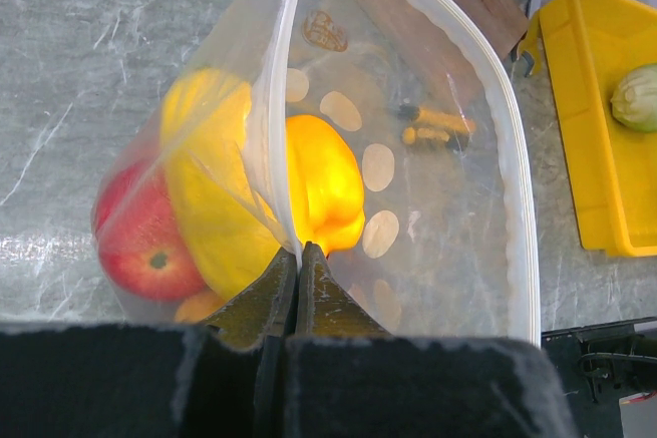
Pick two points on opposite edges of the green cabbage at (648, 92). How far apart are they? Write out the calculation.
Real span ≈ 9.6 cm
Endpoints: (645, 65), (654, 133)
Span in pixels = √((654 − 645)² + (133 − 65)²) = 69 px
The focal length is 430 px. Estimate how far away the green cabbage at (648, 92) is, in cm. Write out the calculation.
Distance from the camera = focal length × real span / span in pixels = 430 × 9.6 / 69 = 59.8 cm
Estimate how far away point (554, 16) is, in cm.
58.3
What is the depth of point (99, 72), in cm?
32.9
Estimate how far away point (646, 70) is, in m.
0.603
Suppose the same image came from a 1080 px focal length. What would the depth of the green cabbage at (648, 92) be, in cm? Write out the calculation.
Distance from the camera = focal length × real span / span in pixels = 1080 × 9.6 / 69 = 150.3 cm
